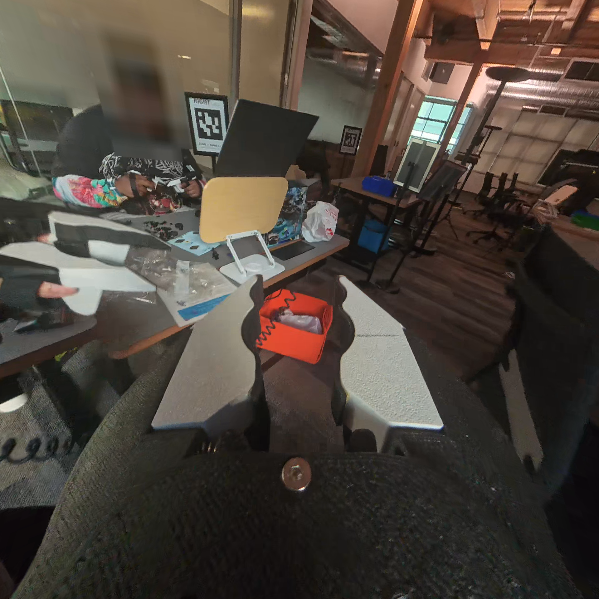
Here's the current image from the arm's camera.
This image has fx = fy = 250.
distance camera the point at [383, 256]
10.3 ft
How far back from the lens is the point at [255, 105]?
2.0 ft
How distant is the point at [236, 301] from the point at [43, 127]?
9.3 ft
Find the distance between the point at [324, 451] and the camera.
3.7 ft
